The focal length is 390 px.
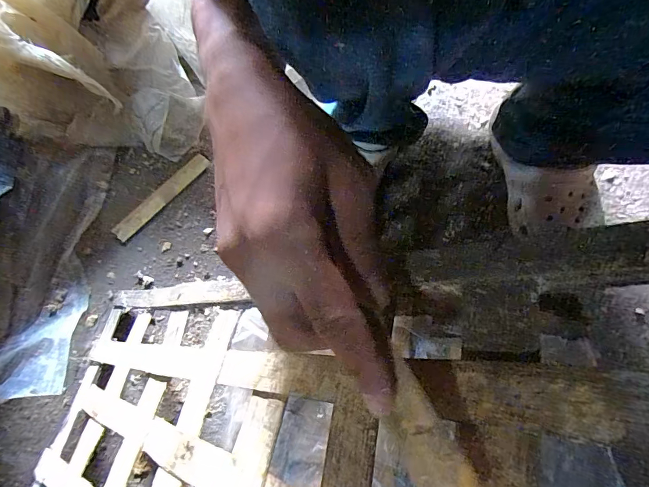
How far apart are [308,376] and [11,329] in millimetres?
422

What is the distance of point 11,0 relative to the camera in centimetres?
43.1

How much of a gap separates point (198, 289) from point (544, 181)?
1.399ft

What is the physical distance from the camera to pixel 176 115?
51.5 centimetres

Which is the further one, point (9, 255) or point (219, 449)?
point (9, 255)

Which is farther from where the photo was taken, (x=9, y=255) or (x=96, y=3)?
(x=96, y=3)

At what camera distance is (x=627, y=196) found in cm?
56.5

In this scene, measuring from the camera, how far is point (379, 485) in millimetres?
169

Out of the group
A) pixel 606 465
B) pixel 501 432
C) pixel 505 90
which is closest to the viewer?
pixel 606 465

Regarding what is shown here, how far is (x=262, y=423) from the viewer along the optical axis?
0.232m

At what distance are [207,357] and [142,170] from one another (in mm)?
345

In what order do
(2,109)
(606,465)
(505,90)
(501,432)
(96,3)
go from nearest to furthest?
1. (606,465)
2. (501,432)
3. (2,109)
4. (96,3)
5. (505,90)

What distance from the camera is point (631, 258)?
155mm

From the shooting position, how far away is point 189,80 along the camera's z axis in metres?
0.524

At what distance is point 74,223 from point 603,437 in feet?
1.873

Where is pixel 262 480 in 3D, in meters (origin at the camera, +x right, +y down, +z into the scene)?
(-0.036, 0.134, 0.210)

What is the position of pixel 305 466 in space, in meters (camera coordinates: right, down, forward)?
(-0.011, 0.119, 0.200)

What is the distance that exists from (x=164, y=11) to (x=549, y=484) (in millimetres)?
564

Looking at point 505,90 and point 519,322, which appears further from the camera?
point 505,90

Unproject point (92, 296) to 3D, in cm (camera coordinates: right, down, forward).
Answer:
(-30.3, 6.8, 47.6)

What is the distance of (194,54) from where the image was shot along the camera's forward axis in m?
0.507

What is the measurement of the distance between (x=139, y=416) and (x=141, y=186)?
32.7 centimetres

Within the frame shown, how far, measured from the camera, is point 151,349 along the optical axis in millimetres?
369
